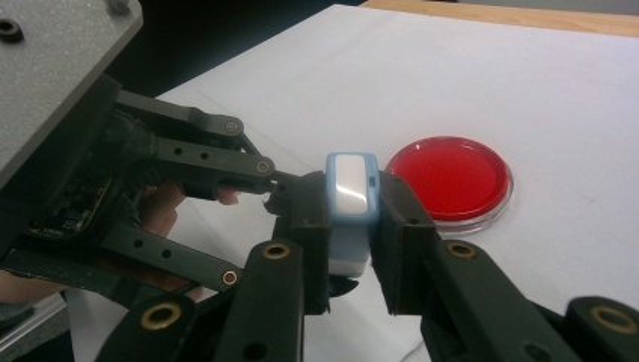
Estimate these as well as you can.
depth at the spot at pixel (259, 44):
50.5 centimetres
depth at the spot at pixel (36, 23):
7.0 centimetres
depth at the spot at pixel (555, 171):
21.2 centimetres
